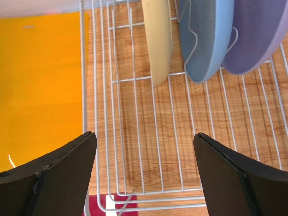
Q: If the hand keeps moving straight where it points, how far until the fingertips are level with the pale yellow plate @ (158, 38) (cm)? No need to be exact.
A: 11 cm.
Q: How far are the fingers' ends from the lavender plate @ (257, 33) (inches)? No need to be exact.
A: 8 in.
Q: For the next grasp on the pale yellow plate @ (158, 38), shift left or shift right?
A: Right.
